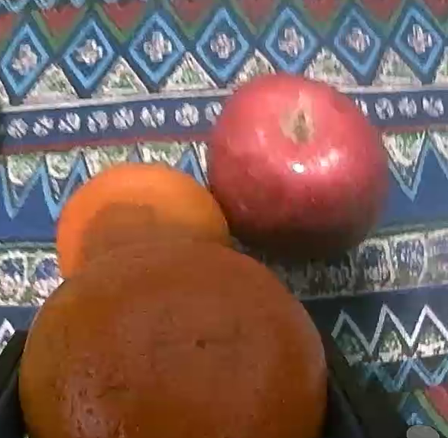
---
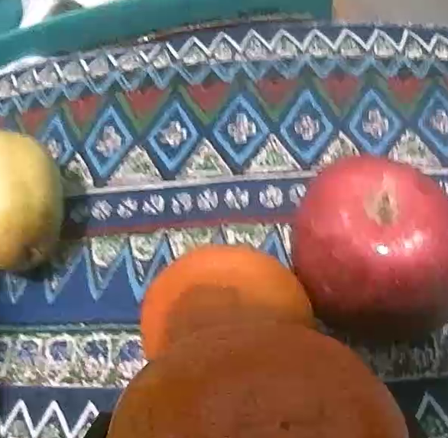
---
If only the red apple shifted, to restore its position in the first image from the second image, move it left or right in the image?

left

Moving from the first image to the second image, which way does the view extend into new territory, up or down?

up

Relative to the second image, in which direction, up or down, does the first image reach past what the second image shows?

down

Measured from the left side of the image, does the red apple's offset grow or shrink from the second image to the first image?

shrink

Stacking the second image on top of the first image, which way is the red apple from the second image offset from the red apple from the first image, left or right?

right

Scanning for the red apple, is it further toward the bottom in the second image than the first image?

yes

